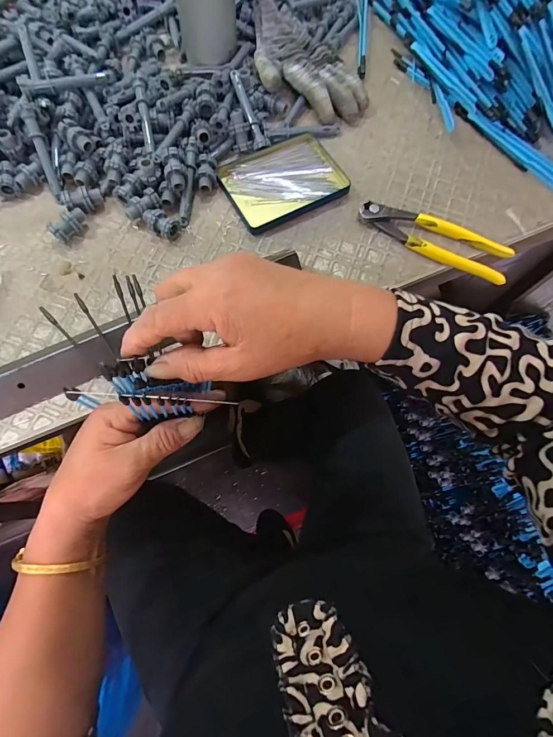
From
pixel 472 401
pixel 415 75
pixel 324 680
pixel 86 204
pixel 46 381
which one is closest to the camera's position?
pixel 324 680

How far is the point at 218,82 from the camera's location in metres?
0.431

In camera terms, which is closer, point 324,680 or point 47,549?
point 324,680

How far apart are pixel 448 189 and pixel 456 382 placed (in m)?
0.304

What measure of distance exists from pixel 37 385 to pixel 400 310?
31.4 cm

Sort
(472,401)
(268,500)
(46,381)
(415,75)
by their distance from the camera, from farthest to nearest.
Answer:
1. (268,500)
2. (415,75)
3. (46,381)
4. (472,401)

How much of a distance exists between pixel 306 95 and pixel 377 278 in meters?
0.251

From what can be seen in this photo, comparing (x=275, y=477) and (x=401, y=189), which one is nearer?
(x=401, y=189)

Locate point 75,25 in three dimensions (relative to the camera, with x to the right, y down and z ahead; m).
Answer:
(-0.248, -0.423, 0.452)

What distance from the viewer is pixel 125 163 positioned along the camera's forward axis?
0.396 metres

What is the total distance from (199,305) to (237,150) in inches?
12.73

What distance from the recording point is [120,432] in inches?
9.95

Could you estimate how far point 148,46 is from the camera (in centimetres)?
47.0

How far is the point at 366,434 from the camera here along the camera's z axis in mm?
536

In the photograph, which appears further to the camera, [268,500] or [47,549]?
[268,500]

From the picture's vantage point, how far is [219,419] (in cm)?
107.2

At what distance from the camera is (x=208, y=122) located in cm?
41.2

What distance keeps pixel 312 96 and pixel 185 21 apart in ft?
0.570

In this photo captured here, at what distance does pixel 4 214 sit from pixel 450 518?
89.4 cm

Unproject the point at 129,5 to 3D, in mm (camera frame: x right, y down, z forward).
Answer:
(-187, -463, 466)

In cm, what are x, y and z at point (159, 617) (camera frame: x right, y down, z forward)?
(-14.9, 31.8, 46.6)

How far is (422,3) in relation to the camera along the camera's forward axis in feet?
1.591

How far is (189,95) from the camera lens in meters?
0.420
